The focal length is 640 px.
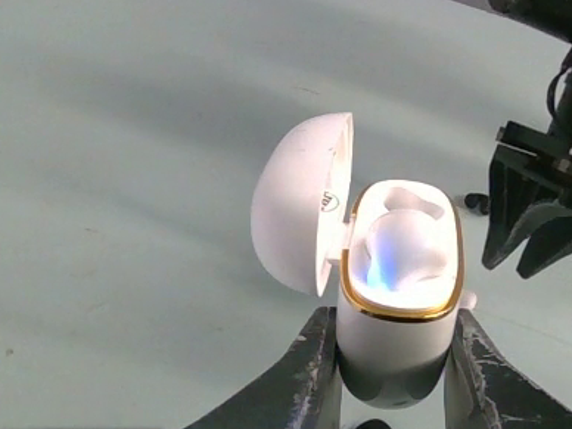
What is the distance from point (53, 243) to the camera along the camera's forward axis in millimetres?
490

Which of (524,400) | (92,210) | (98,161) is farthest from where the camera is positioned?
(98,161)

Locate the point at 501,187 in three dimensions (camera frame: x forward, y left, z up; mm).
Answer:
(411, -145, 18)

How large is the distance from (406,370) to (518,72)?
0.624m

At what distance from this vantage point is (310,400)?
3.60 inches

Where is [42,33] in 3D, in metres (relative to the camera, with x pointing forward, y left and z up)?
(0.657, 0.224, 0.170)

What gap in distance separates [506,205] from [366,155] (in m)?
0.187

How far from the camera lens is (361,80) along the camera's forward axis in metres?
0.638

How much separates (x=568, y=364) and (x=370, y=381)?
1.213ft

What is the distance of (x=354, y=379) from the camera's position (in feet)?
0.407

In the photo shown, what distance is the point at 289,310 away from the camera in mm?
457

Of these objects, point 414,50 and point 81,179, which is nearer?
point 81,179

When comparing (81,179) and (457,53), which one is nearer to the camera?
(81,179)

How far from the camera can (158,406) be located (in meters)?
0.407

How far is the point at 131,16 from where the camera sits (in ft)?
2.246

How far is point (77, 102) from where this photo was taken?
1.948 feet

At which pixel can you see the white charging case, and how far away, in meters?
[400,316], 0.107 meters

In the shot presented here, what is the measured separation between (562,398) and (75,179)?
15.86 inches
